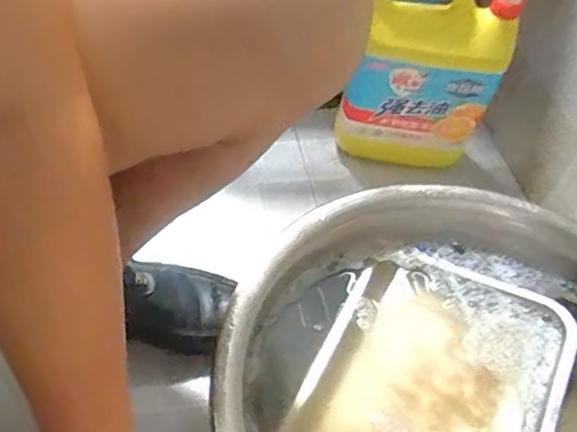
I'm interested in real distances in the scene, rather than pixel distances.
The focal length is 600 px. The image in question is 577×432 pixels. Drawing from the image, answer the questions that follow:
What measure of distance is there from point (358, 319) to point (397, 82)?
1.059 ft

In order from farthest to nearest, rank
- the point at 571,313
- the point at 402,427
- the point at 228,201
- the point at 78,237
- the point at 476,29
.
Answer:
the point at 228,201
the point at 476,29
the point at 571,313
the point at 402,427
the point at 78,237

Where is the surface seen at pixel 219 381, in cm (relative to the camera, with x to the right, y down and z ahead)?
(-6.0, 14.2, 50.9)

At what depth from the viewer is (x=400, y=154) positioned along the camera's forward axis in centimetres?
85.7

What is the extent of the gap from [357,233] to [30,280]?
42.8cm

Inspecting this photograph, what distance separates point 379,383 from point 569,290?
9.06 inches

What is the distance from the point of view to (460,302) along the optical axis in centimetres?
64.3

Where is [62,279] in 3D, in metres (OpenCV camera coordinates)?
(-0.125, 0.035, 0.317)

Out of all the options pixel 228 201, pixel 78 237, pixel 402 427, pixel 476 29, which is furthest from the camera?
pixel 228 201

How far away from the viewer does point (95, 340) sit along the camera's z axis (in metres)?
0.331

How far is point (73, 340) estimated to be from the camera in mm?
327

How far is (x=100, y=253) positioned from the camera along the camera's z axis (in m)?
0.322

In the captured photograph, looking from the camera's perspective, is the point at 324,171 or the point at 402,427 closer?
the point at 402,427

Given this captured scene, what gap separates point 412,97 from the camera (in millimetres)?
777

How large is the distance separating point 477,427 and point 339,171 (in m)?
0.404

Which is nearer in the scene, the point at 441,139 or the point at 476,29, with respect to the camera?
the point at 476,29

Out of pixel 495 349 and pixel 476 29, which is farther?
pixel 476 29

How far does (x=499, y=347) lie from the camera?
0.620 meters

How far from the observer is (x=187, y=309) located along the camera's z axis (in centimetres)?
64.3

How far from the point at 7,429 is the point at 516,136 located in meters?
0.765

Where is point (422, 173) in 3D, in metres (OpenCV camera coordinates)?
(0.181, -0.058, 0.859)

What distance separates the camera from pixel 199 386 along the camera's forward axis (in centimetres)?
62.7

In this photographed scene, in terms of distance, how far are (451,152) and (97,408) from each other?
628 millimetres
